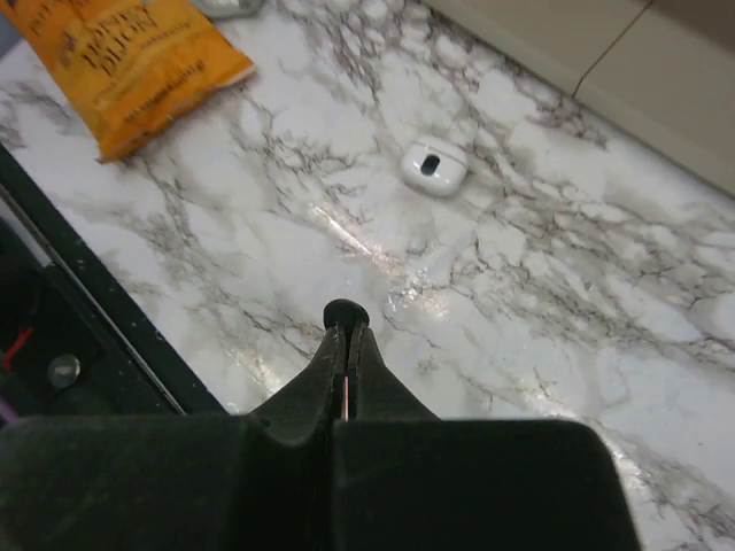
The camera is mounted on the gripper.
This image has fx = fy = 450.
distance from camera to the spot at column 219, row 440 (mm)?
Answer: 33 millimetres
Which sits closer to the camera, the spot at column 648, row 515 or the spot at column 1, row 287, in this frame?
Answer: the spot at column 648, row 515
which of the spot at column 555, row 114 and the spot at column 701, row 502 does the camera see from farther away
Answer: the spot at column 555, row 114
